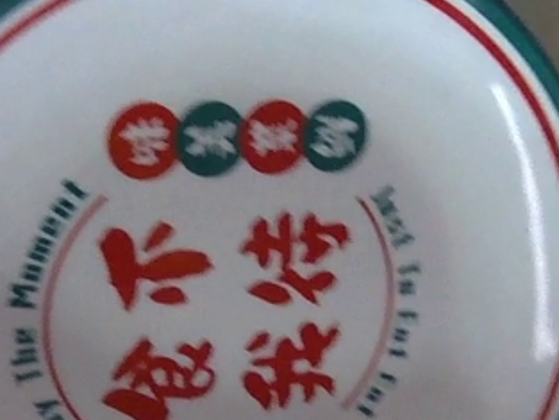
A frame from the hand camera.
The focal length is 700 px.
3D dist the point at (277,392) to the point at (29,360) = 7.0 centimeters
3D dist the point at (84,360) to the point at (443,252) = 10.4 centimeters
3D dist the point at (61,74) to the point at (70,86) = 0.4 centimeters
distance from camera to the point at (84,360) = 17.5 centimeters
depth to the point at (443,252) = 20.4 centimeters
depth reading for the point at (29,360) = 17.0 centimeters
